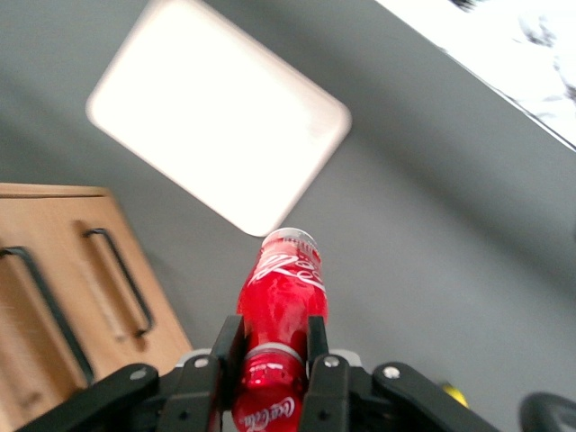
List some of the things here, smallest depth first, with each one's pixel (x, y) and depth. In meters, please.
1. wooden cabinet: [81, 301], 0.420 m
2. black curved object: [103, 231], 0.488 m
3. white rectangular board: [188, 92], 0.585 m

